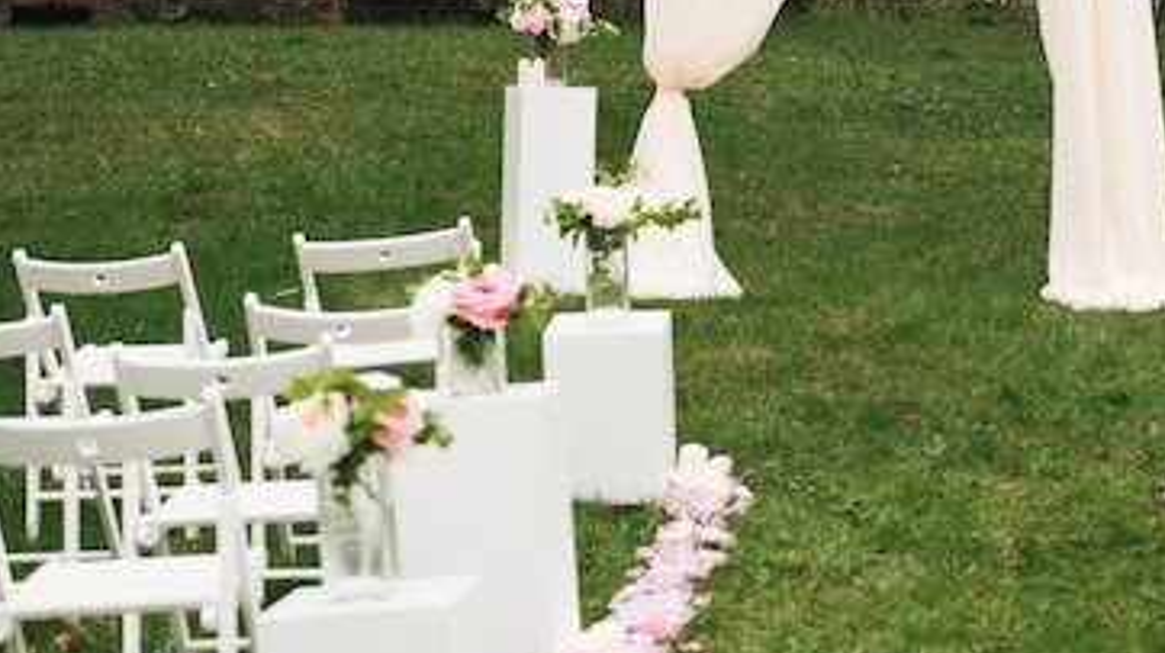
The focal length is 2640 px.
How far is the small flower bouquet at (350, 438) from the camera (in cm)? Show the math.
Edge pixels: (271, 433), (452, 434)
Actual span: about 33.5 cm
Span in the image = sqrt((452 - 271)^2 + (434 - 433)^2) = 181 px
Depth = focal length * actual span / span in the image = 2640 * 33.5 / 181 = 488.6 cm
